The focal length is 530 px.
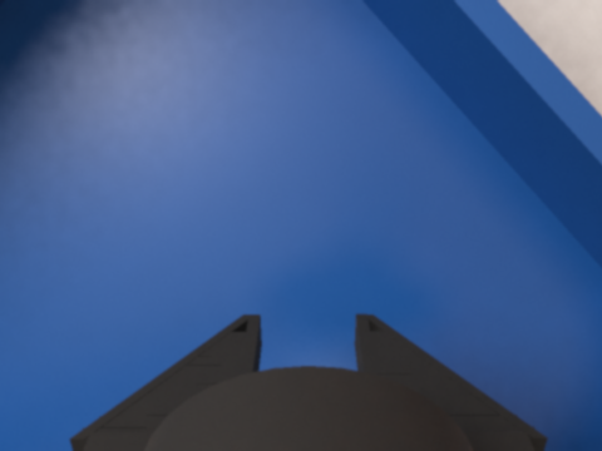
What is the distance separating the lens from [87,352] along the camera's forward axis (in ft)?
0.70

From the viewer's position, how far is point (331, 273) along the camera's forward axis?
0.20 m

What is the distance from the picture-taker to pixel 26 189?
0.694ft

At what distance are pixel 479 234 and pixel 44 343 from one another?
175mm

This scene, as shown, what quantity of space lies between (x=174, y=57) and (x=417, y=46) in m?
0.09

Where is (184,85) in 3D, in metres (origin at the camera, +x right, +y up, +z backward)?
(-0.044, 0.053, -0.200)

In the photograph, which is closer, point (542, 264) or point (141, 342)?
point (542, 264)

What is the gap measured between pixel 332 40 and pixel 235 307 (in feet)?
0.35

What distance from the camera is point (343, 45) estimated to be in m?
0.19

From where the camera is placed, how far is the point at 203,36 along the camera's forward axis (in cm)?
19.8

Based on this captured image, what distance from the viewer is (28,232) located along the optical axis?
213 mm

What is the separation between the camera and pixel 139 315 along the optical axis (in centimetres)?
20.9

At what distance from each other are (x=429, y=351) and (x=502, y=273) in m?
0.04

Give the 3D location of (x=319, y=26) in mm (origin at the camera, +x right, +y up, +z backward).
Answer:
(7, 72, -192)

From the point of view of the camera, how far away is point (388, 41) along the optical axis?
18.9 cm

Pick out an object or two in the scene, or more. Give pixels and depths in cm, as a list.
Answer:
- bin (282, 208): 19.8 cm
